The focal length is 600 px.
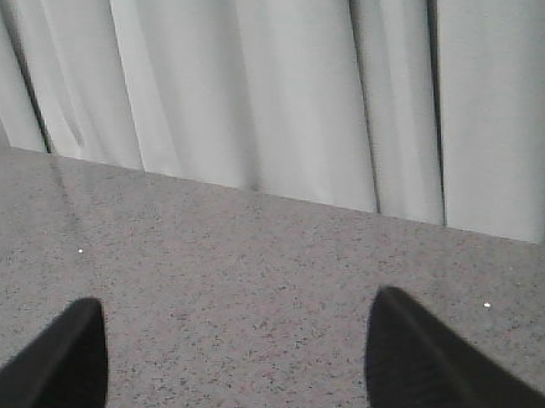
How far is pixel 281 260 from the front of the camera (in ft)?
2.07

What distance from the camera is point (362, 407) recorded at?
455 mm

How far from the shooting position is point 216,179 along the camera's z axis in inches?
31.90

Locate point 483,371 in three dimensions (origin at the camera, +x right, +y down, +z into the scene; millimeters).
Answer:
(28, 23, 86)

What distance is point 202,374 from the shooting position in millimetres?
502

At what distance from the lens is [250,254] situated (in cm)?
65.1

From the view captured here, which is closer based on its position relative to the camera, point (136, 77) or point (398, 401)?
point (398, 401)

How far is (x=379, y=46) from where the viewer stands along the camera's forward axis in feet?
2.00

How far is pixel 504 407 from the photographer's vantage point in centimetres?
7.7

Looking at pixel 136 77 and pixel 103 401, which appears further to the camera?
pixel 136 77

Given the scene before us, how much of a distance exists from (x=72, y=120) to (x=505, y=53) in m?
0.66

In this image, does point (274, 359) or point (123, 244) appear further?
point (123, 244)

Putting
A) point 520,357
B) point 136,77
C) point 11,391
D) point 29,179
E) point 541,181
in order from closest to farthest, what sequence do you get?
point 11,391
point 520,357
point 541,181
point 136,77
point 29,179

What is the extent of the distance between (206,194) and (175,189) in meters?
0.05

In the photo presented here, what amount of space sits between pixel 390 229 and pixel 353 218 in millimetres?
48

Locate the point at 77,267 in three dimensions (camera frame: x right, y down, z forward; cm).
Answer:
(-21.7, 7.1, 66.9)

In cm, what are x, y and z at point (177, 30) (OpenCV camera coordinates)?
(-11.3, -20.8, 71.1)

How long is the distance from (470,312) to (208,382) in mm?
227

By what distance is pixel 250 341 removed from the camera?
0.53m

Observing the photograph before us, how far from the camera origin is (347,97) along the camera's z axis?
0.65 m

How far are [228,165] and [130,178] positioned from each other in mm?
165

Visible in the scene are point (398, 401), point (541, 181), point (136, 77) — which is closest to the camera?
point (398, 401)

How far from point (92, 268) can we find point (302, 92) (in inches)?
12.00
